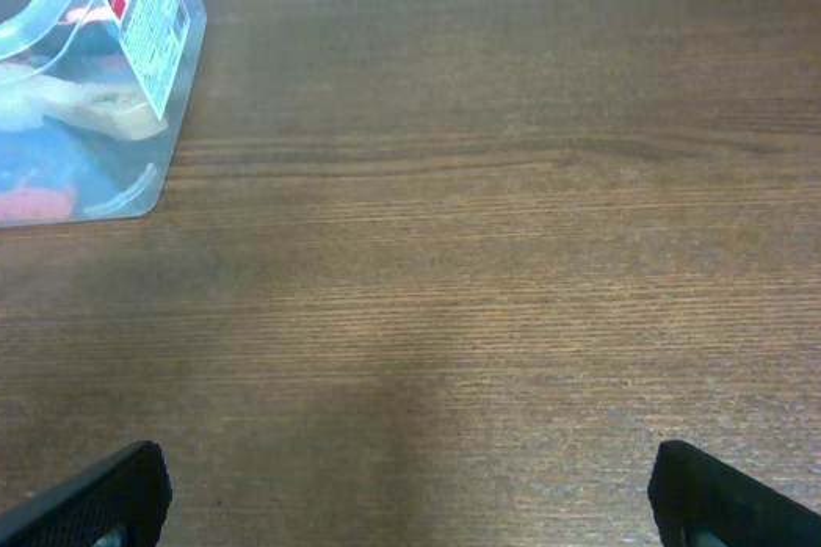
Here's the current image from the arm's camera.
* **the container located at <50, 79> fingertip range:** 18.1 cm
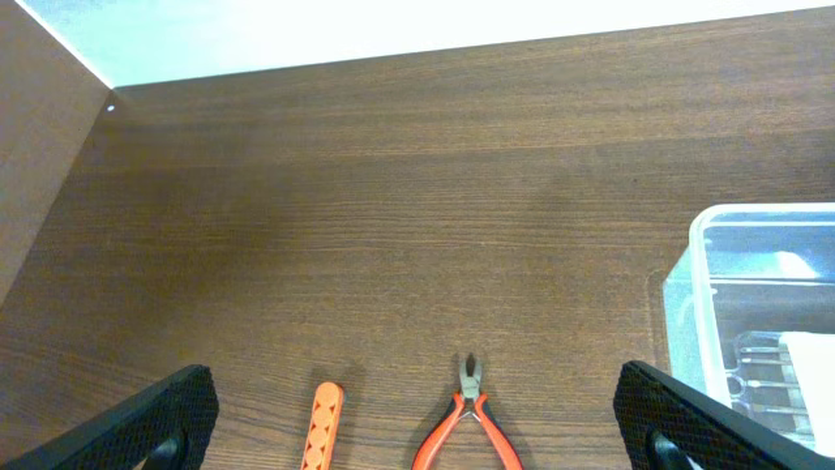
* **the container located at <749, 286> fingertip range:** 33.2 cm
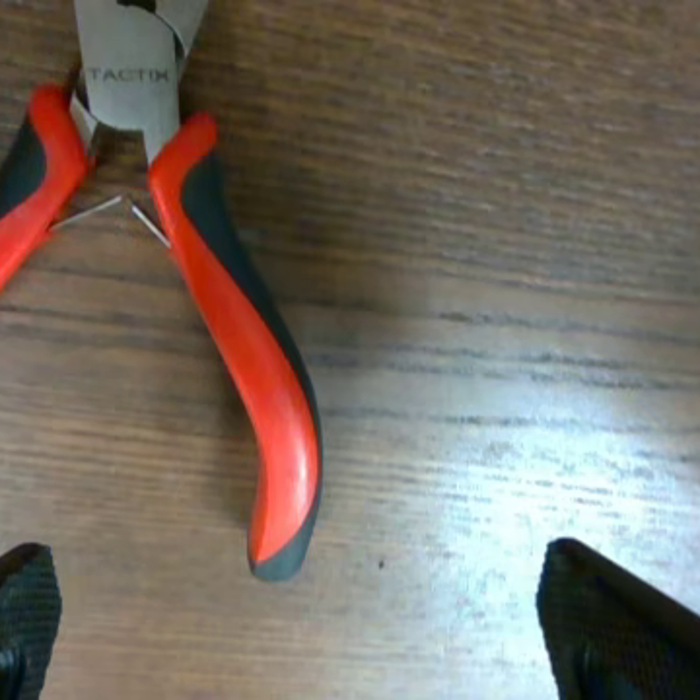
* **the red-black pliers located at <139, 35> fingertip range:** 7.9 cm
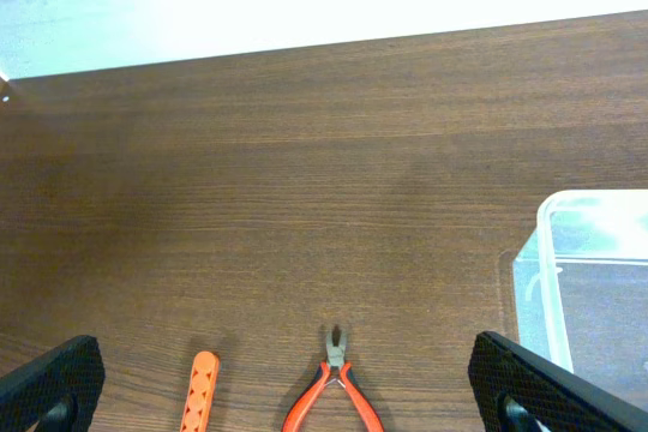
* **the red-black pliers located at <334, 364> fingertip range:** 23.9 cm
